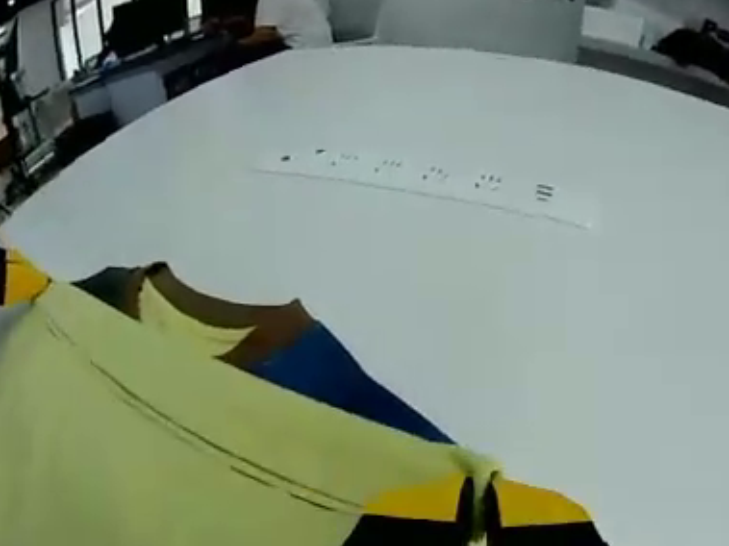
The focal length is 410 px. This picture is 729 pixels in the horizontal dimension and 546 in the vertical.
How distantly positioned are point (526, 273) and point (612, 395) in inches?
3.40

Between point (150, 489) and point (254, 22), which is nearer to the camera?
point (150, 489)

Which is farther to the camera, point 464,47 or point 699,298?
point 464,47

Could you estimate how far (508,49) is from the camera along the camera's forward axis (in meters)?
2.023

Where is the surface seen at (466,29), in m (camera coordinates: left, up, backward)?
(-0.521, 1.465, -2.057)

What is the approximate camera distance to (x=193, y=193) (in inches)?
13.41

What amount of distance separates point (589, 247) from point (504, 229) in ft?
0.182

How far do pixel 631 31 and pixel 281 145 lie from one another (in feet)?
5.661

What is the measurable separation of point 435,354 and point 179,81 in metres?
2.172

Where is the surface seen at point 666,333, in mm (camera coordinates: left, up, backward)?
(-152, -31, -163)

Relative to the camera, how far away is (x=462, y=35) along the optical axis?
2.089 meters

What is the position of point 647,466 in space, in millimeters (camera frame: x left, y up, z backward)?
(-107, -77, -117)

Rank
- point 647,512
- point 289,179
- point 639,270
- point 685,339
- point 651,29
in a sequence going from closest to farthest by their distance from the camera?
point 647,512 → point 685,339 → point 639,270 → point 289,179 → point 651,29

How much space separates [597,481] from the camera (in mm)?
119

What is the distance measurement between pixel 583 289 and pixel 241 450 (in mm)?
187

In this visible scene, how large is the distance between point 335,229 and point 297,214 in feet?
0.128

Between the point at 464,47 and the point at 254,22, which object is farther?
the point at 464,47

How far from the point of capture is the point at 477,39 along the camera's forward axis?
81.26 inches

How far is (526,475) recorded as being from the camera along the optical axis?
12.8 centimetres

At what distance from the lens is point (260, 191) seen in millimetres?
322

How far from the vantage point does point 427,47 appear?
7.271ft

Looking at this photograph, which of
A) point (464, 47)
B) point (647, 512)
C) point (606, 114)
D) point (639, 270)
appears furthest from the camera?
point (464, 47)

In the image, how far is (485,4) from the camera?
192.7cm
